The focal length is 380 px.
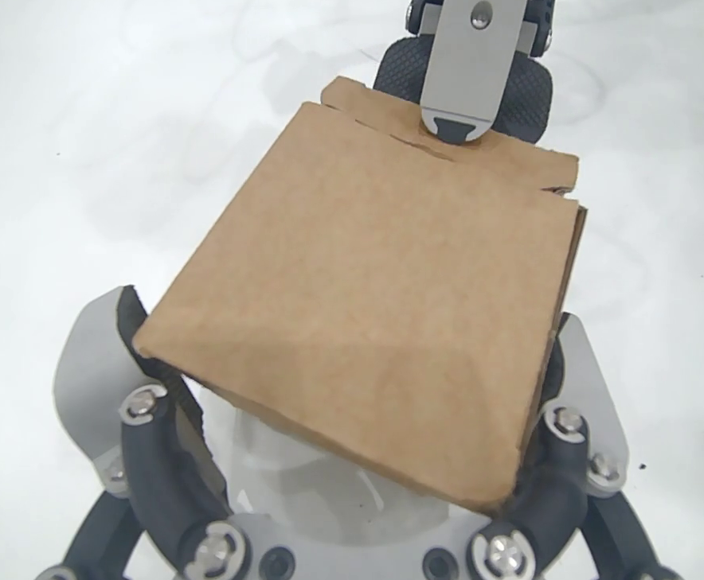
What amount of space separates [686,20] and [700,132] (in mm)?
135

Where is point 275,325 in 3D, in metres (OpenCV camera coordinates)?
(-0.017, 0.008, 0.087)

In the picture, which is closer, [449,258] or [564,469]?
[564,469]

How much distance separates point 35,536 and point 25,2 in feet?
1.176

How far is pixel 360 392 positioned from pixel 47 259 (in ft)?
0.587

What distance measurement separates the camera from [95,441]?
0.081 meters

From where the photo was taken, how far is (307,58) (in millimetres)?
240

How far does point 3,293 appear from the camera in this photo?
0.171 meters

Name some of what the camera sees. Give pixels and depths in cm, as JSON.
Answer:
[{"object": "carton", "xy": [373, 287], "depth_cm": 9.1}]

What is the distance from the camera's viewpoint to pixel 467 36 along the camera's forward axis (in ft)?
0.309

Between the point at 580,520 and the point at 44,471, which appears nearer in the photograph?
the point at 580,520

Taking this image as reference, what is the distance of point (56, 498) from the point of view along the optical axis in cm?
13.6

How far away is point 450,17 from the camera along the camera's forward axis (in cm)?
9.3

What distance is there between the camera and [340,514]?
0.135 metres

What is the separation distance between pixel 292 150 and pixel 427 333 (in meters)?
0.063

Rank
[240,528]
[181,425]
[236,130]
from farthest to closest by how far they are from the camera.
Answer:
[236,130], [181,425], [240,528]

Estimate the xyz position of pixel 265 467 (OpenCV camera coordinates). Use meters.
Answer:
(-0.033, 0.067, 0.142)

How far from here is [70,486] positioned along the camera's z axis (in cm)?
13.7
